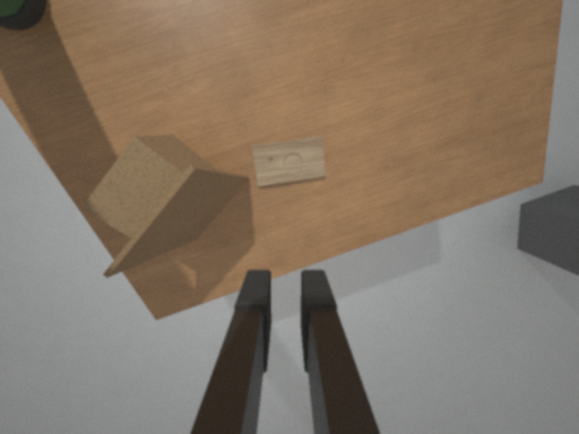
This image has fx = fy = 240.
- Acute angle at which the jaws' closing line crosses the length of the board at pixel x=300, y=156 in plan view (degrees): 7°
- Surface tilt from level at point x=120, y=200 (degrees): 0°
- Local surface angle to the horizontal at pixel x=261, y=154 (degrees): 0°
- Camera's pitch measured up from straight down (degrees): 22°
